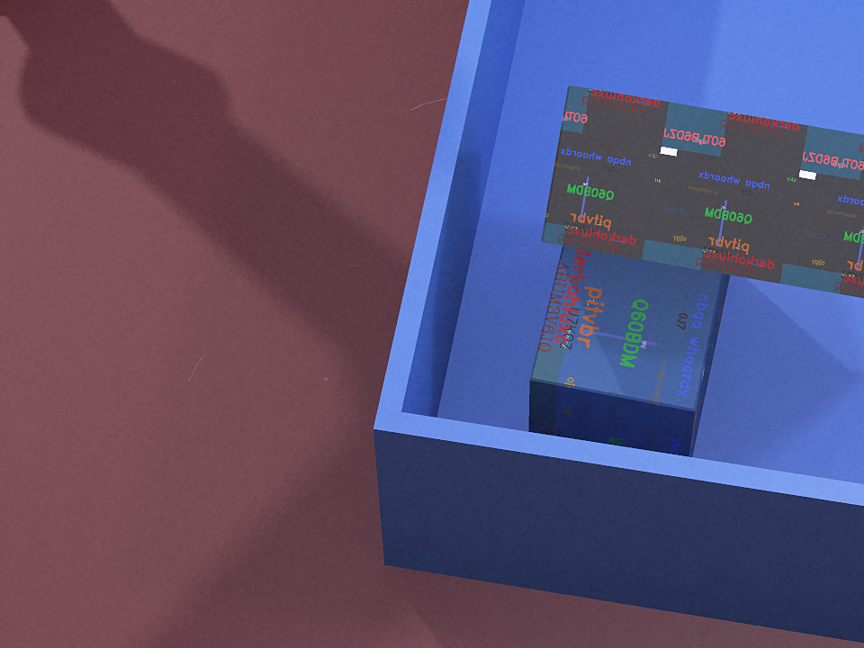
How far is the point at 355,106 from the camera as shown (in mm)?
1261

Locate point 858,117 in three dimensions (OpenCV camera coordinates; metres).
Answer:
(0.193, -0.093, 1.249)

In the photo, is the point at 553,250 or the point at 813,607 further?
the point at 553,250

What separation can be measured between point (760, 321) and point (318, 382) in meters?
0.193

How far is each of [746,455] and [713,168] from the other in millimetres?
163

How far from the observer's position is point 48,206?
1.237 meters

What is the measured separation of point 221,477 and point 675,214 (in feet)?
0.786

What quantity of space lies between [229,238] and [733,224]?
0.269m

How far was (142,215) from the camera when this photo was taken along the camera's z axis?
1234 mm

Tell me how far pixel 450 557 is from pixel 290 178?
211 millimetres

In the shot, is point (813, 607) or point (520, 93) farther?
point (520, 93)

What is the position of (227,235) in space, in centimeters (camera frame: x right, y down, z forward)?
(-9.1, -3.9, 122.8)

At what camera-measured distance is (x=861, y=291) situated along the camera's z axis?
3.439 feet

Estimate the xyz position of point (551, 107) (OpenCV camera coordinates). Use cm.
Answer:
(5.4, -9.8, 125.5)

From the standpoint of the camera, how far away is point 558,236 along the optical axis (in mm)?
1057

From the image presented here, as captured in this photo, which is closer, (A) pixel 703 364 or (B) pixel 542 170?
(A) pixel 703 364

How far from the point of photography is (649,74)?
1.263 metres

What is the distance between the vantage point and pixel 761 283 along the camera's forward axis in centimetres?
120.6

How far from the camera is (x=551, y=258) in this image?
3.985 feet

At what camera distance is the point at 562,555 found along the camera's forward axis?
1.105 m

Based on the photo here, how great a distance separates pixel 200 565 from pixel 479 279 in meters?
0.179
